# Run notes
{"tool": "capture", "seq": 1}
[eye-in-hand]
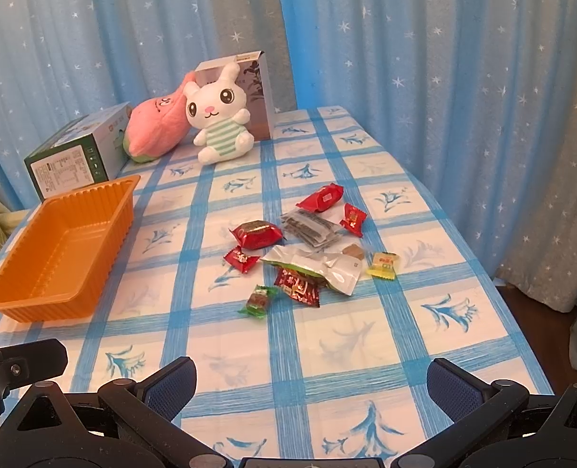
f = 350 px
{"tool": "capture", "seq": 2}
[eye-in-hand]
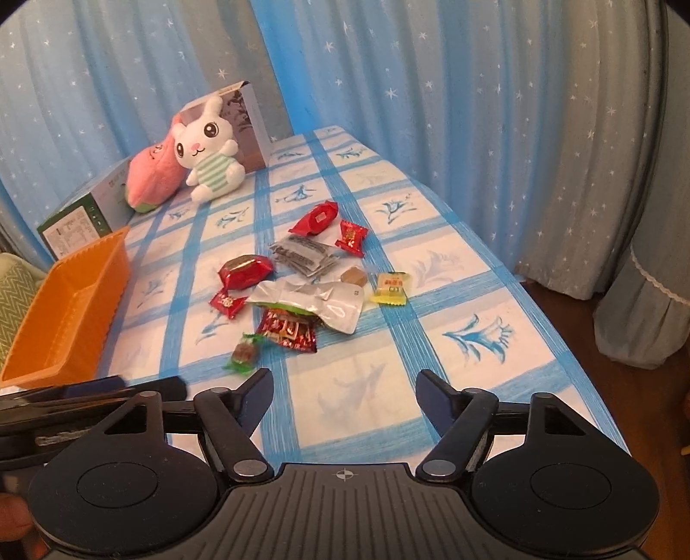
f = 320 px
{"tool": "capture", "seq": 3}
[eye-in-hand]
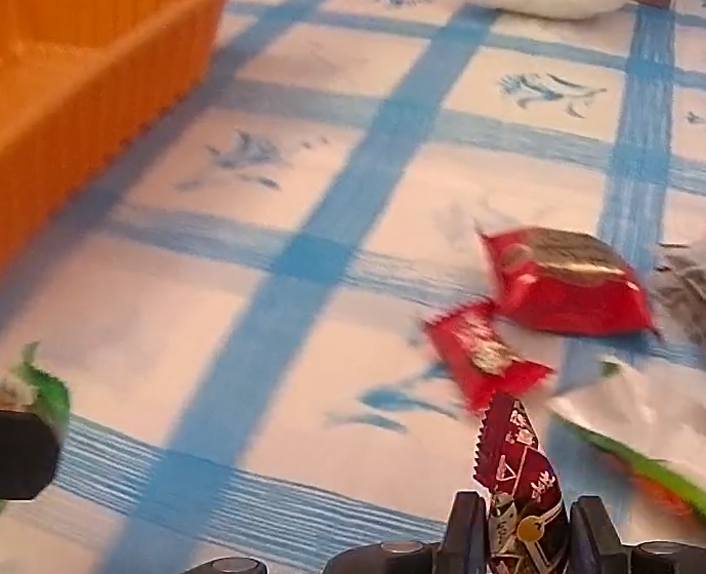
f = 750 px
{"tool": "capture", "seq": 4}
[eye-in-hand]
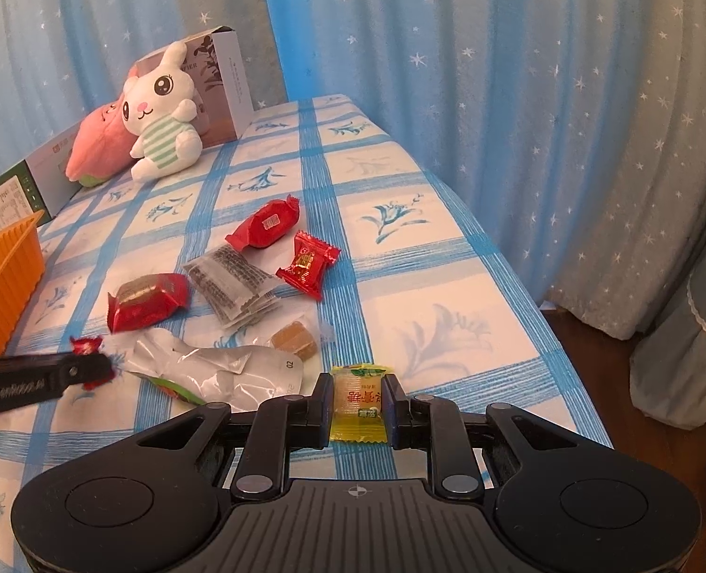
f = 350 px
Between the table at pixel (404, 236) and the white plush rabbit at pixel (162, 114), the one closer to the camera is the table.
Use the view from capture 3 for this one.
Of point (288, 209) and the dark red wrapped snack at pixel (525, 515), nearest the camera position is the dark red wrapped snack at pixel (525, 515).
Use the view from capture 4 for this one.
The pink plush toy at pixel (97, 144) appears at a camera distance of 43.1 centimetres.
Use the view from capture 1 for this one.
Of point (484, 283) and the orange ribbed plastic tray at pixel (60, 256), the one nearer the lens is point (484, 283).
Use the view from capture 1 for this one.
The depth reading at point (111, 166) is 71.7 centimetres.
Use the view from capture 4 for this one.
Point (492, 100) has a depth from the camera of 58.4 centimetres.
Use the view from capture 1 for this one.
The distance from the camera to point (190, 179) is 65.3 centimetres.
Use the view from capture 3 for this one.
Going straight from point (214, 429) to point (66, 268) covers 11.1 centimetres.
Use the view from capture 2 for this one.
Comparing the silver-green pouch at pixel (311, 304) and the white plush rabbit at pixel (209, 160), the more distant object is the white plush rabbit.
